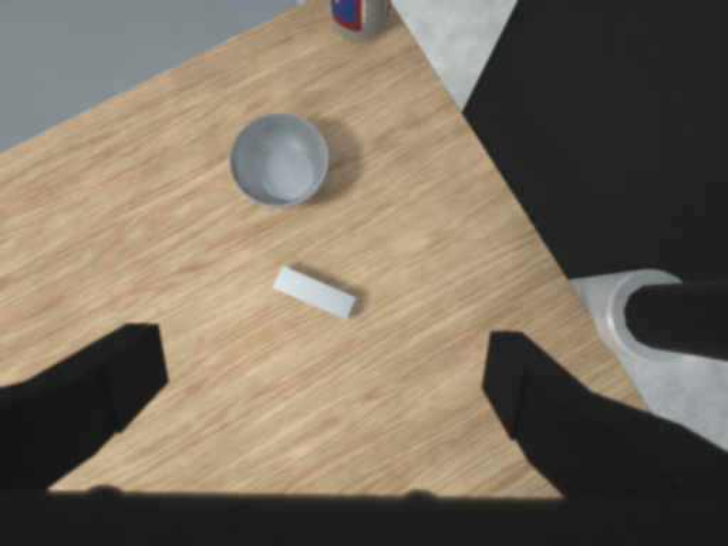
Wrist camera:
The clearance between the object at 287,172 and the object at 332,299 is 5.4 centimetres.
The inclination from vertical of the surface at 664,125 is 0 degrees.
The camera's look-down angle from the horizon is 84 degrees.
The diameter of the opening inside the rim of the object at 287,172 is 8.9 centimetres.
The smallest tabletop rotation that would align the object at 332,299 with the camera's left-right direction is 23 degrees.
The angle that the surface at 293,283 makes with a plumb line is 90 degrees.
